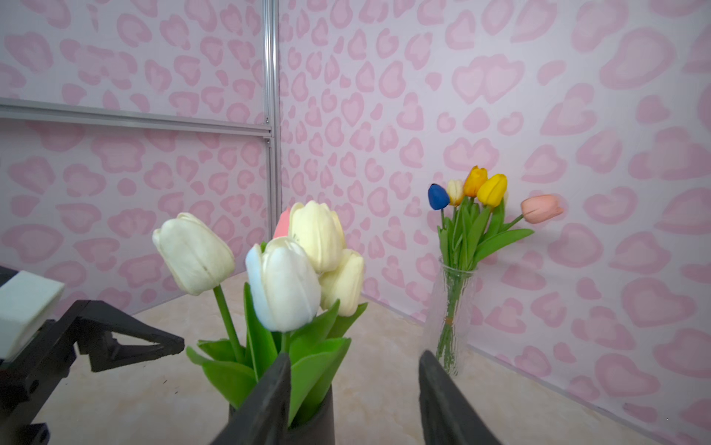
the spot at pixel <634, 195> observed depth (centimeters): 37.1
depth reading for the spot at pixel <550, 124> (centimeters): 41.6
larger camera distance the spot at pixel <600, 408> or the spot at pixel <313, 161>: spot at pixel <313, 161>
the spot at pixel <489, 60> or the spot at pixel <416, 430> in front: spot at pixel <416, 430>
